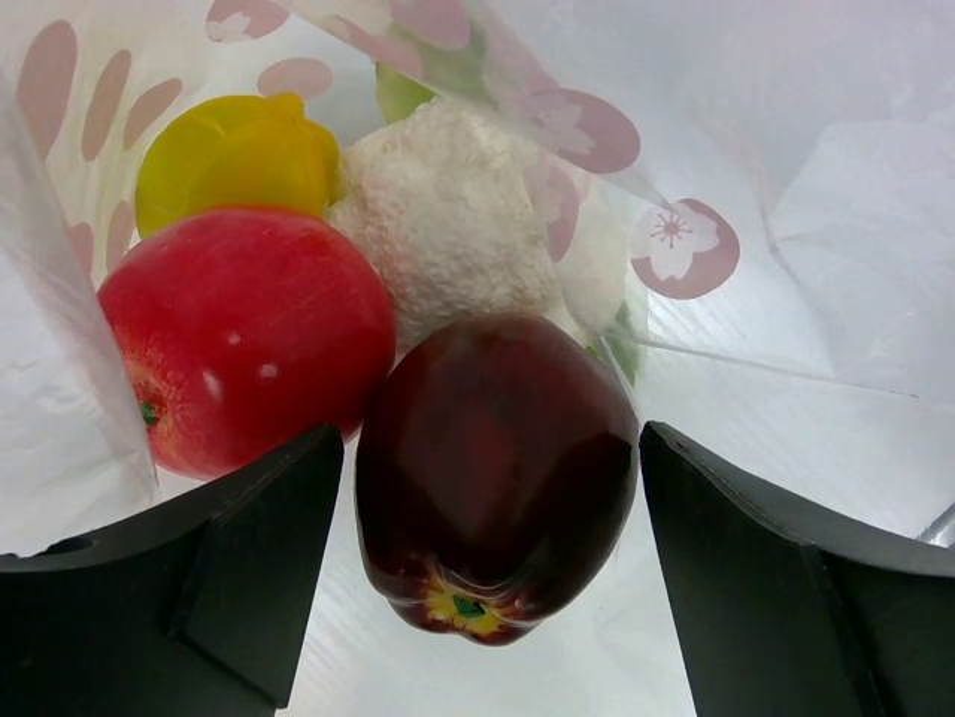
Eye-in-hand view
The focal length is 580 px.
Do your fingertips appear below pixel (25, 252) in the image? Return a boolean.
True.
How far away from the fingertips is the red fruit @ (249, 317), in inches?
Approximately 2.5 inches.
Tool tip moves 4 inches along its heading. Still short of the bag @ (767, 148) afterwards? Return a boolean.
True
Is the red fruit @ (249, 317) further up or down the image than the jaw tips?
Up.
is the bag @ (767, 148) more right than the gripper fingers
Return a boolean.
True
